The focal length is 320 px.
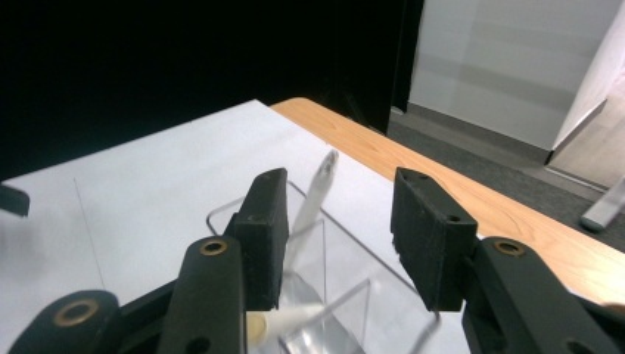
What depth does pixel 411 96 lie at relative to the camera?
1868mm

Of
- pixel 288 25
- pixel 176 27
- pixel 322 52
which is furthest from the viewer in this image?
pixel 322 52

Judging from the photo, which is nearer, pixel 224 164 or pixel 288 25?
pixel 224 164

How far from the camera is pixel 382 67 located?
1.253m

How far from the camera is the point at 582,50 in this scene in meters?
1.182

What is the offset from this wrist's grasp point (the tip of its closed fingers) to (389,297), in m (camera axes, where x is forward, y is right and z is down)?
(0.056, 0.032, 0.057)

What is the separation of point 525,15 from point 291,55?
3.133ft

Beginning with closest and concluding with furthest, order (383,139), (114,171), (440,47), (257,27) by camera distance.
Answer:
(114,171), (383,139), (257,27), (440,47)

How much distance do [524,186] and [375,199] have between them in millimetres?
1303

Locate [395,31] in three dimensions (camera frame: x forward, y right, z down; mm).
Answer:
(1155, 303, -523)

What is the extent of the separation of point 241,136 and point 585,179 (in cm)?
155.0

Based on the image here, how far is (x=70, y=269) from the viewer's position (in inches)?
11.50

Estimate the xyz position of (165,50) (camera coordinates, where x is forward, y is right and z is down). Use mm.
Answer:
(848, -389, -334)

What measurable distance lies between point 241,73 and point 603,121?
1952 mm

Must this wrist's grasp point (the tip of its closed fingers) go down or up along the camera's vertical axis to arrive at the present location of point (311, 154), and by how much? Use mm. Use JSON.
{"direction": "up", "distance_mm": 36}

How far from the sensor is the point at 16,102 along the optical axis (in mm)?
697

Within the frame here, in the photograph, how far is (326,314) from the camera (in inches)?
6.45

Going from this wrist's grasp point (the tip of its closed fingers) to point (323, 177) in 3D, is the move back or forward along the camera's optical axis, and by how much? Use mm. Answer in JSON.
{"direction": "forward", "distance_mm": 64}

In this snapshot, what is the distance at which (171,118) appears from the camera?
0.943m

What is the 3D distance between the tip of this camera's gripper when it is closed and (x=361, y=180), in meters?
0.273

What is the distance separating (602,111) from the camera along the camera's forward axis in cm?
182.8

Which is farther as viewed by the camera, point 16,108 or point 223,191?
point 16,108

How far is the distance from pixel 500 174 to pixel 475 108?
37.2 centimetres

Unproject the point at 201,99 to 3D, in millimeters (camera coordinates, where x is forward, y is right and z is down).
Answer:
(982, -340, -236)

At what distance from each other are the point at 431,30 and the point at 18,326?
180.7cm

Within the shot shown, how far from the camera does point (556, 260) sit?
299mm
